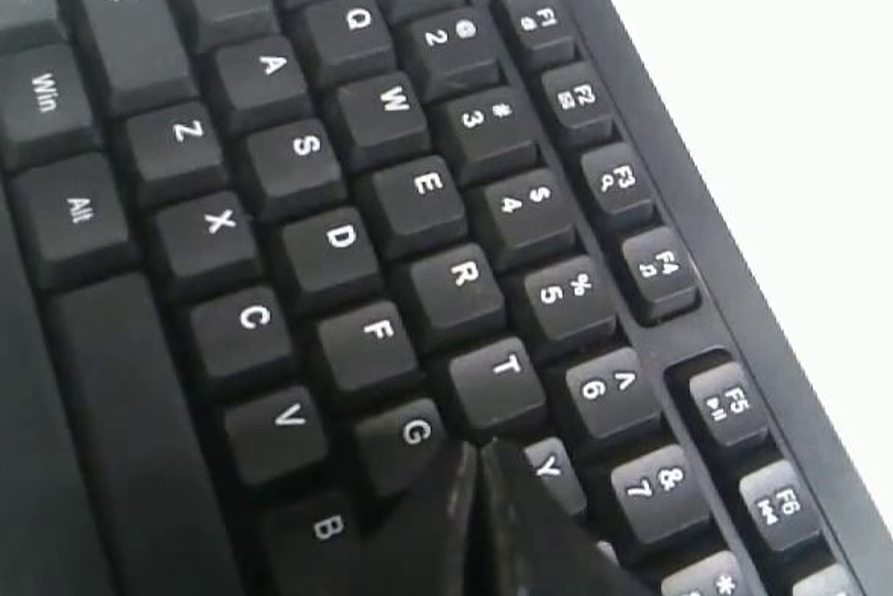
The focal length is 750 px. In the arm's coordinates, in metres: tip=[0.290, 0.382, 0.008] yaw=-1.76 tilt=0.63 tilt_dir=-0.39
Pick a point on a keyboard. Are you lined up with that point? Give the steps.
Keyboard: pixel (308, 235)
Spot straight below the gripper: (474, 535)
Gap right in the image: about -0.030 m
Gap up in the image: about 0.051 m
Image right, in the arm's axes = (cos(yaw), sin(yaw)) = (cos(-1.76), sin(-1.76)) = (-0.188, -0.982)
Image up, in the arm's axes = (-sin(yaw), cos(yaw)) = (0.982, -0.188)
Move = gap right * image right + gap up * image up = -0.030 * (-0.188, -0.982) + 0.051 * (0.982, -0.188) = (0.056, 0.020) m
Target = tip + move = (0.290, 0.382) + (0.056, 0.020) = (0.346, 0.402) m
Length of the move = sqrt(0.056^2 + 0.020^2) = 0.059 m
Lined up (within 0.02 m)? 0.059 >= 0.02, so no
